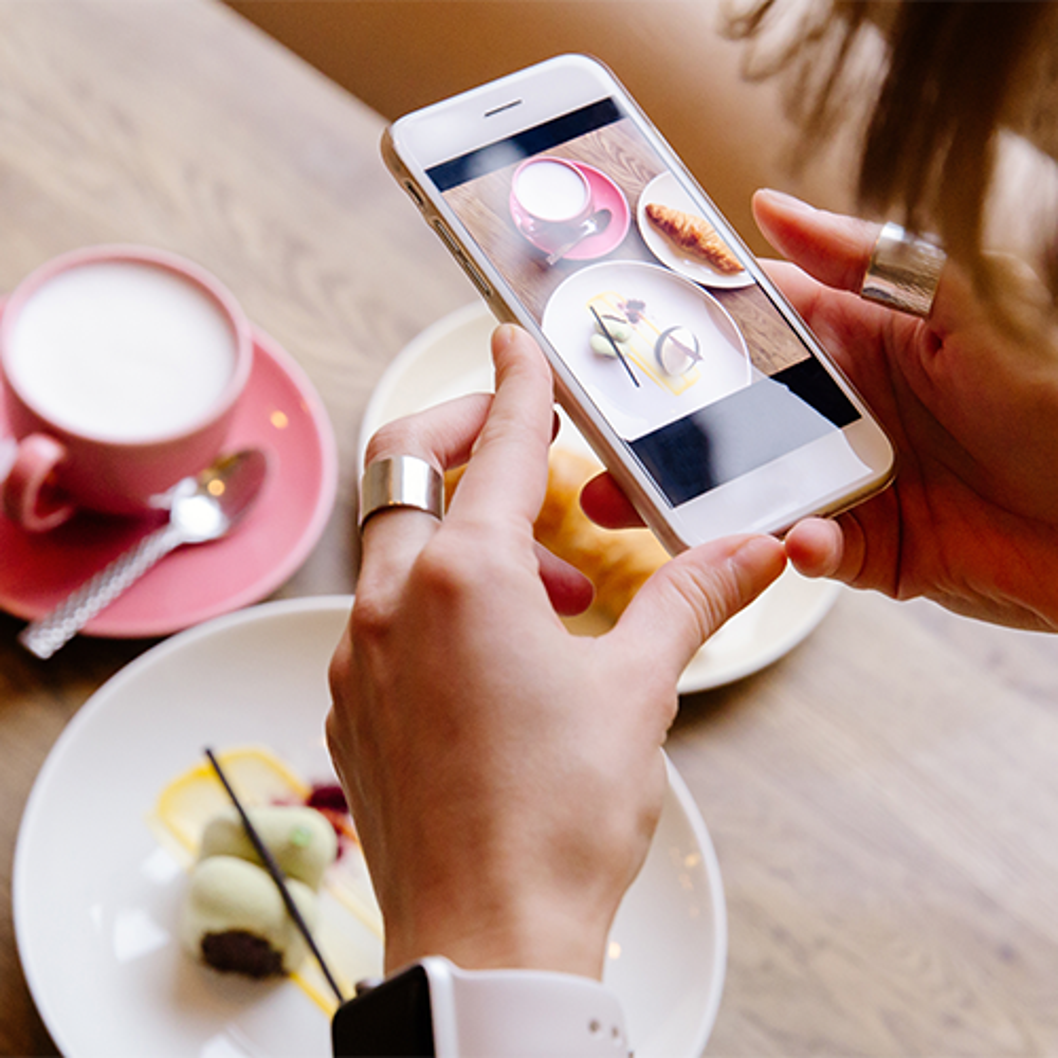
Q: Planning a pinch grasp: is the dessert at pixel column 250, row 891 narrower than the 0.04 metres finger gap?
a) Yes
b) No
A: b) No
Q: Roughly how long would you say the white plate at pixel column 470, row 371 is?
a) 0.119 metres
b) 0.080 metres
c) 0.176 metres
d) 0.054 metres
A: c) 0.176 metres
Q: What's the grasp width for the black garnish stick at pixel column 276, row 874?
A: 0.004 metres
